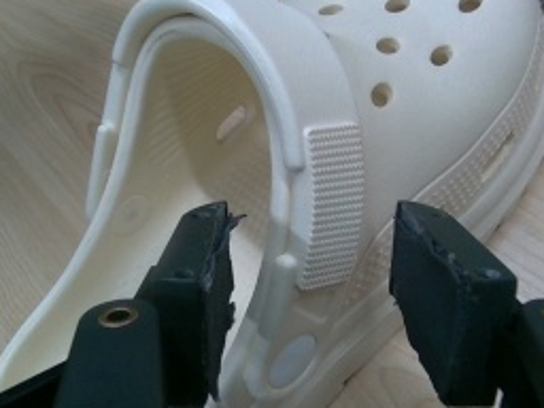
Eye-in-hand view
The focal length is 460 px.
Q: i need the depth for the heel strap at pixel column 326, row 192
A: Approx. 10.1cm
